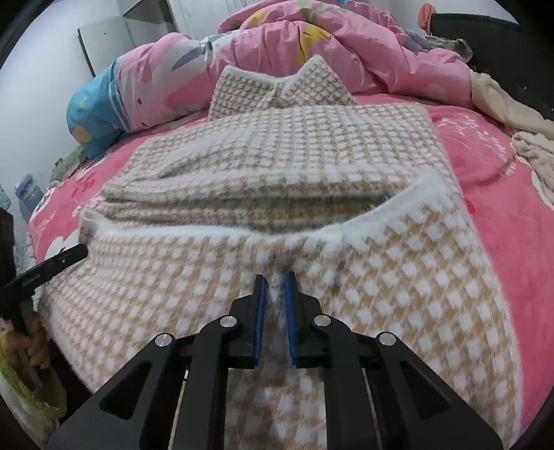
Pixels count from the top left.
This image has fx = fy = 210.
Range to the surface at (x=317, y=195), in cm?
13.5 cm
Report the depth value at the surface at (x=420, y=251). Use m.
0.106 m
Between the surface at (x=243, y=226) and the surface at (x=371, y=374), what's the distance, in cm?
12.3 cm
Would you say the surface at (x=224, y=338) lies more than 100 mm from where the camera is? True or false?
False
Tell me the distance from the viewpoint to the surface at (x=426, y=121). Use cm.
17.1 cm
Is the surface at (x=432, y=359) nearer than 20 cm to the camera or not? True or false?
True
